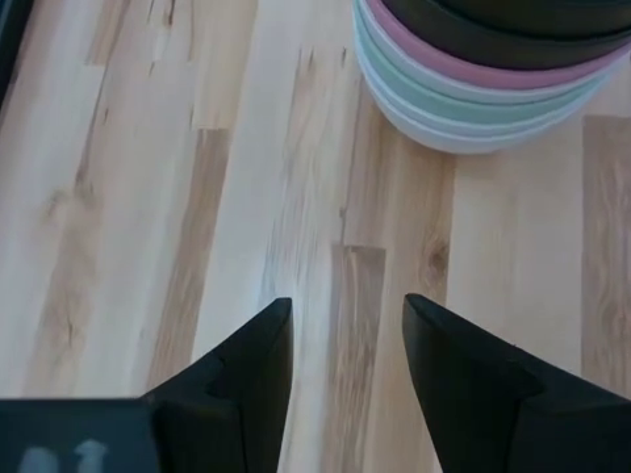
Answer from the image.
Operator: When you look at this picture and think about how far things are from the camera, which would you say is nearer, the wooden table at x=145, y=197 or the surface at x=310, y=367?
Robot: the surface at x=310, y=367
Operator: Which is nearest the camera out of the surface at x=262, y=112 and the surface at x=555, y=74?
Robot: the surface at x=555, y=74
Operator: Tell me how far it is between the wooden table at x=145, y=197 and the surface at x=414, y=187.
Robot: 21.3 cm
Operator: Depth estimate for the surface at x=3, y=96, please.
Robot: 38.1 cm
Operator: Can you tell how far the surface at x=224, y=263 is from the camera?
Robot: 32.2 cm
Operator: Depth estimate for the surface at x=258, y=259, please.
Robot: 31.9 cm
